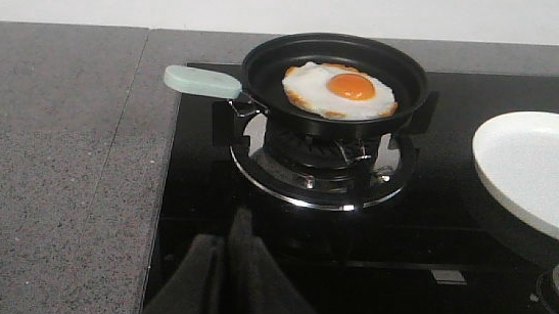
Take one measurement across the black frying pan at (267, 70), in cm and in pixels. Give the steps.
Real size ≈ 22.2 cm
Edge pixels: (164, 75), (427, 92)
Size in pixels = √((427 - 164)² + (92 - 75)²) = 264 px
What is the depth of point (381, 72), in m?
0.488
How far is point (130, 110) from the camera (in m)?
0.551
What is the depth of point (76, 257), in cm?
39.3
